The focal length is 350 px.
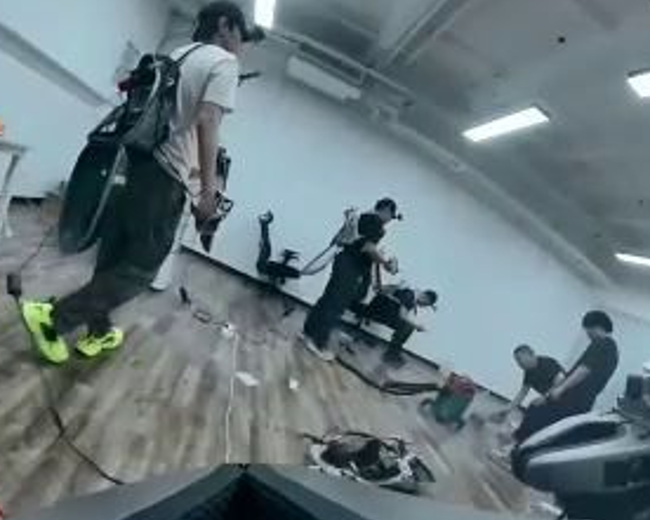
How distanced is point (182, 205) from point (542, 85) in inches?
167.53

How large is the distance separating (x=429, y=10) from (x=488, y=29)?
655 mm

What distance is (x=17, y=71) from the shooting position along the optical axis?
6.695 feet

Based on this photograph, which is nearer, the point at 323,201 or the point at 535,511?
the point at 535,511

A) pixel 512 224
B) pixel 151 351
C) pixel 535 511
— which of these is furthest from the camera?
pixel 512 224

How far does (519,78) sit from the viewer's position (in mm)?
3815

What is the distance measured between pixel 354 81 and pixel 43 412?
15.089 ft

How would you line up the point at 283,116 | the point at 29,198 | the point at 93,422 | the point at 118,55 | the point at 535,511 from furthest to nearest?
the point at 283,116 > the point at 118,55 > the point at 29,198 > the point at 535,511 > the point at 93,422

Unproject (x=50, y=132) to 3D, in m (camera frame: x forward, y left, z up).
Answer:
(2.827, 2.667, 1.371)

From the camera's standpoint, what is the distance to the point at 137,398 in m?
1.284

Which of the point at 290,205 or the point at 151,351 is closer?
the point at 151,351

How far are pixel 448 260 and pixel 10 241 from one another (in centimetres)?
520.6

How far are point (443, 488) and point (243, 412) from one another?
1319 mm

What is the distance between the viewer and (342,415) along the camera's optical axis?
2.224 metres

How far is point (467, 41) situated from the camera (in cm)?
364.1

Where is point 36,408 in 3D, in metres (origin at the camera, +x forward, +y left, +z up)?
(0.892, 0.964, -0.506)

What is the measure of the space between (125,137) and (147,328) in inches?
50.68

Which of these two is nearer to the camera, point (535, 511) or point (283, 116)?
point (535, 511)

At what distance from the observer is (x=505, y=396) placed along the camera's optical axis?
548.2 cm

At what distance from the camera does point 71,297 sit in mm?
1164

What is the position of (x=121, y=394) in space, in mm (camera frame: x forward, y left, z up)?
(1248, 829, -560)

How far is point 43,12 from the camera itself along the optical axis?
1.993 m

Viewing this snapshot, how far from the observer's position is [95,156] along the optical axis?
112.5cm
